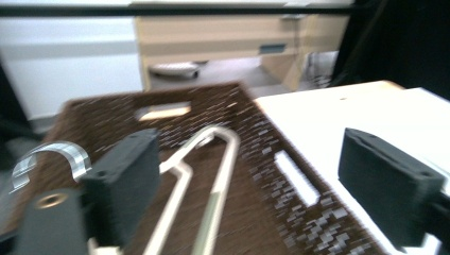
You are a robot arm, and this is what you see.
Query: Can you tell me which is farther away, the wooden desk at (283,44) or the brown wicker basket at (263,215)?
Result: wooden desk
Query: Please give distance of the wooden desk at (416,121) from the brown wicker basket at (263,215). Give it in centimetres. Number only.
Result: 47.6
